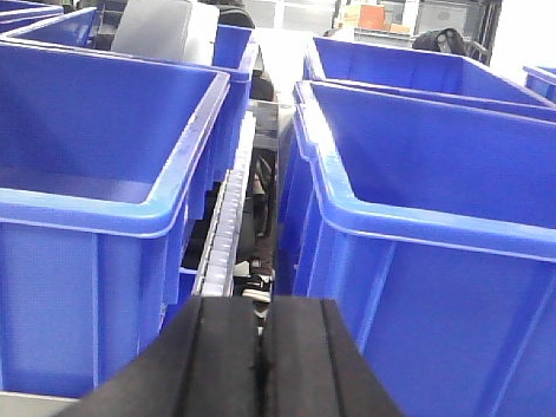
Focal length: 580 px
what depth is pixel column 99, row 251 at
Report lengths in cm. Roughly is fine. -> 35 cm.
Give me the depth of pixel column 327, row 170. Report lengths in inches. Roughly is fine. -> 15 in.
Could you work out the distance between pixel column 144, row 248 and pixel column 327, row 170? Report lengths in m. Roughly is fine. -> 0.13 m.
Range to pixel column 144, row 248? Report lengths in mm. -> 351 mm.
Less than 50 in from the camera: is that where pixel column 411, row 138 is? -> Yes.
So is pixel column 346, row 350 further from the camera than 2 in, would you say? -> Yes.
